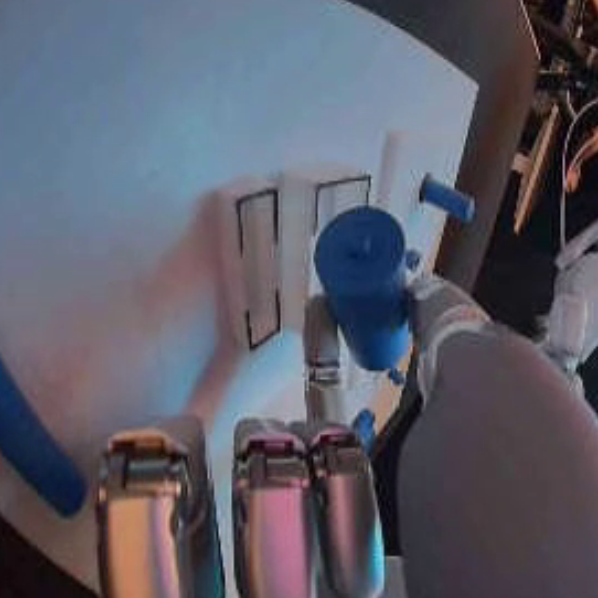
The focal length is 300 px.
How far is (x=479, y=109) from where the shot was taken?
268 mm

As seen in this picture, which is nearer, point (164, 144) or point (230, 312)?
point (164, 144)

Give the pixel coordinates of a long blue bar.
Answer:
(20,429)

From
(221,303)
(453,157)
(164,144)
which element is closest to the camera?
(164,144)

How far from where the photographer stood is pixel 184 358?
12.1 cm

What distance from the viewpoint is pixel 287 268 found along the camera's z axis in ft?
0.432

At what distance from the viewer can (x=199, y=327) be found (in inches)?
4.85

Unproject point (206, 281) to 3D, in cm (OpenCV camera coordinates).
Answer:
(-3.7, -0.6, 12.0)

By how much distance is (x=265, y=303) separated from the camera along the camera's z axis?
131 millimetres

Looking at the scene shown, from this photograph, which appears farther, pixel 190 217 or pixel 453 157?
pixel 453 157

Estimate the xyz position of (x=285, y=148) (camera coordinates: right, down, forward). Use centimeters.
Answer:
(-0.7, -5.1, 12.6)

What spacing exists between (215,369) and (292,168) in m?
0.078

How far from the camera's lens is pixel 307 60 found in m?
0.116

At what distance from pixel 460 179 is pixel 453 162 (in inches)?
1.71

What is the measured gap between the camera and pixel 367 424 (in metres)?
0.308

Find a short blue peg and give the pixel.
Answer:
[369,292]

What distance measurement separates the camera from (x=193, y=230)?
10.9 cm

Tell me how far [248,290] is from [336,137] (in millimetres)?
74

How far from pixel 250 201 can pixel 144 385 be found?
0.220 ft
